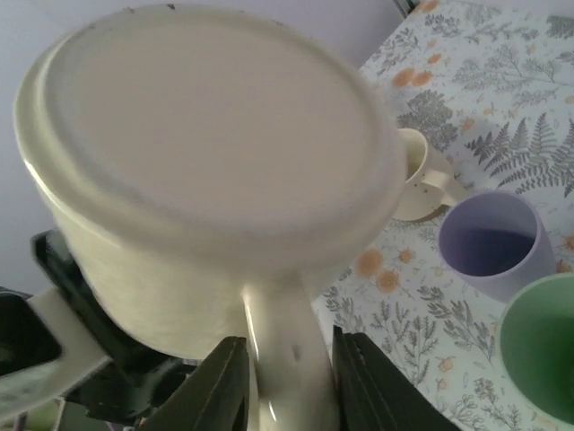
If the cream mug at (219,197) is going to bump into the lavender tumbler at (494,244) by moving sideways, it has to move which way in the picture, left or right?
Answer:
right
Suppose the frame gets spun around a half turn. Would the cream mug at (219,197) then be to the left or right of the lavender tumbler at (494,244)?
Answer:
right
